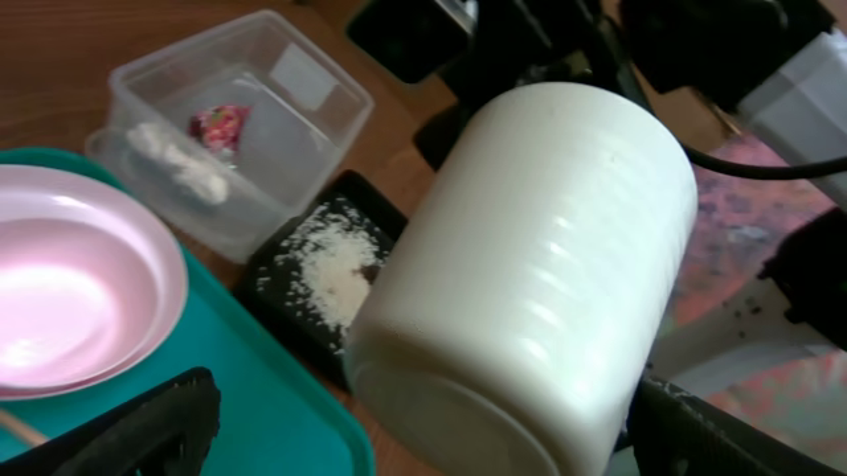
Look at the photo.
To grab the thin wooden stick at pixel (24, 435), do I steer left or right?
Pretty sure it's left.
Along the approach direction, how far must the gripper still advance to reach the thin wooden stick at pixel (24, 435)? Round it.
Around 11 cm to go.
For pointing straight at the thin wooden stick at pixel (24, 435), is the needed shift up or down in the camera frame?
Down from the camera's view.
